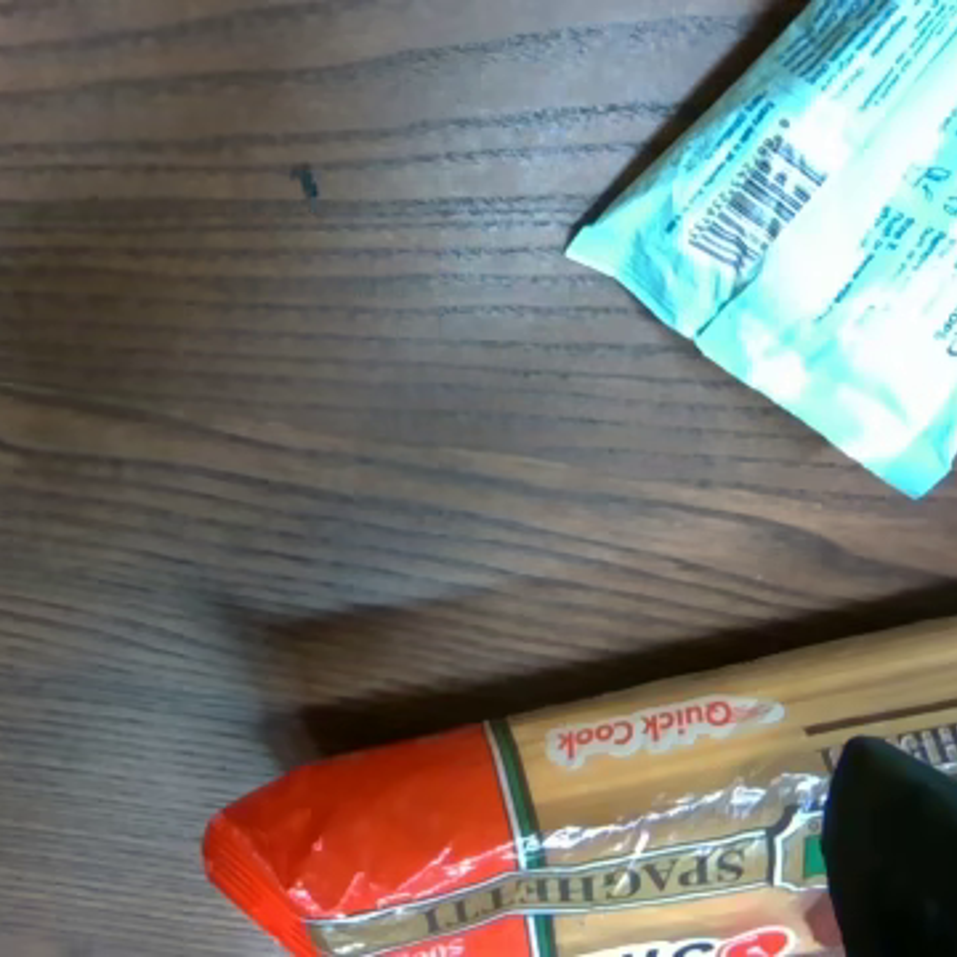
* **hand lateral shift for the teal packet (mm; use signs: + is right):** 98
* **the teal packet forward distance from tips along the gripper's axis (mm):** 93
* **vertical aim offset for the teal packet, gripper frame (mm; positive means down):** -47
